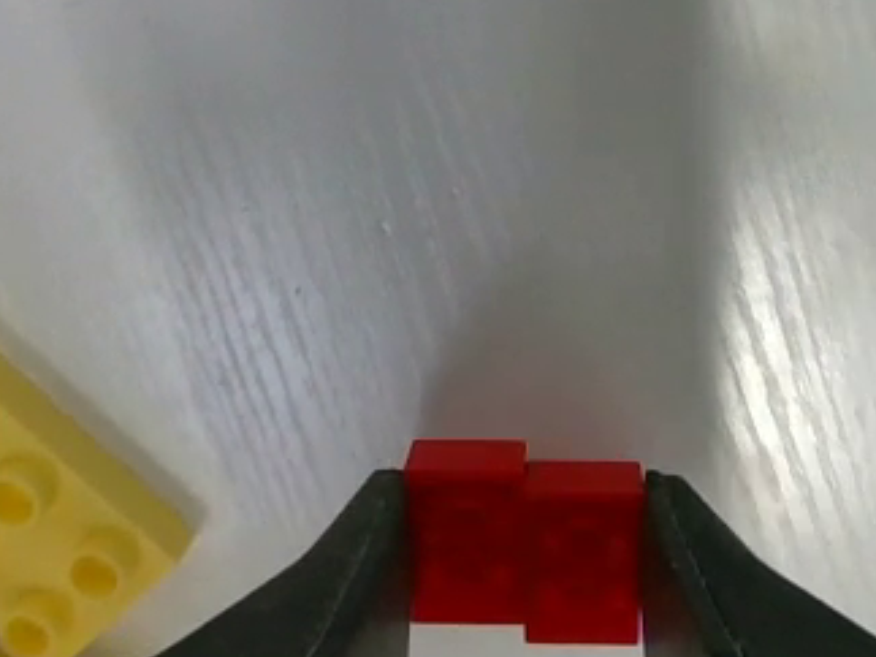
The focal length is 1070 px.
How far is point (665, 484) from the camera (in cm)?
13.6
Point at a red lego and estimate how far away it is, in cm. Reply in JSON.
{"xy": [465, 484], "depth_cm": 14.1}
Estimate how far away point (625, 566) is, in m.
0.143
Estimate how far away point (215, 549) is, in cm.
16.7
